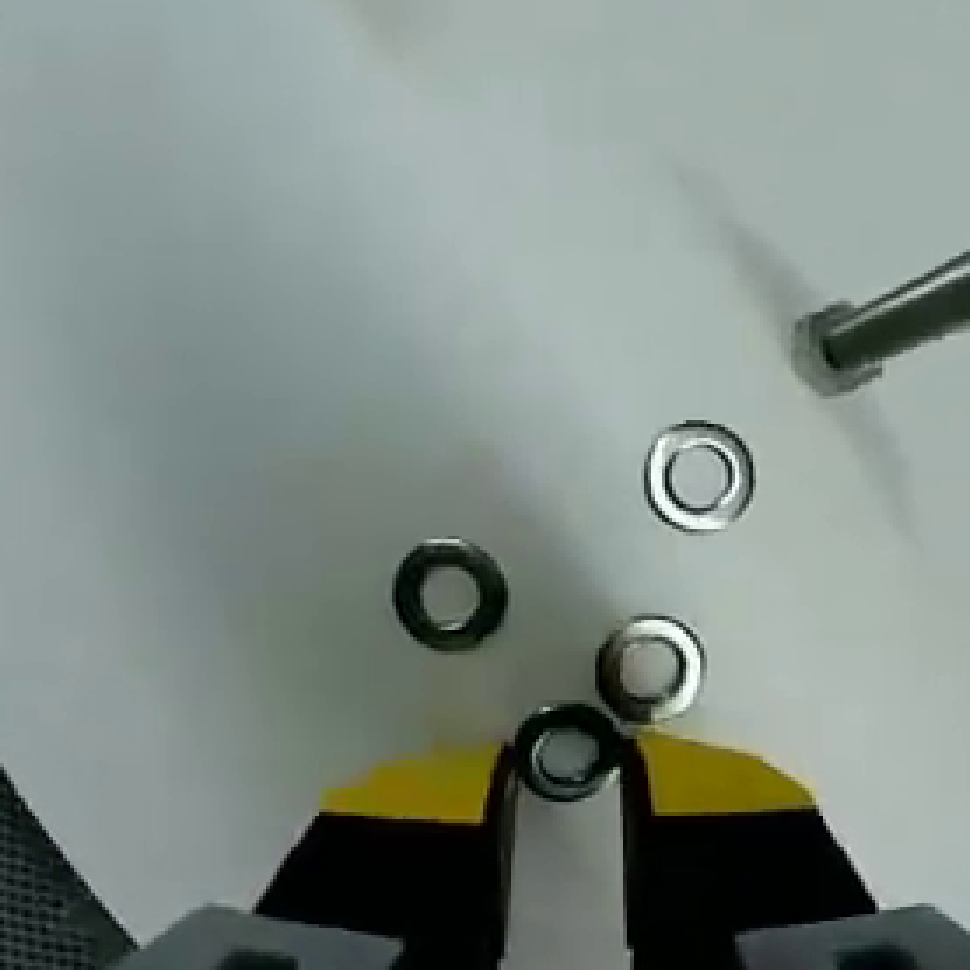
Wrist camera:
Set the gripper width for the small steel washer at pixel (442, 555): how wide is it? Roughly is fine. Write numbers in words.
Two centimetres.
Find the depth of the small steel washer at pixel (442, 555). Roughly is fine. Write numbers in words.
Thirteen centimetres.
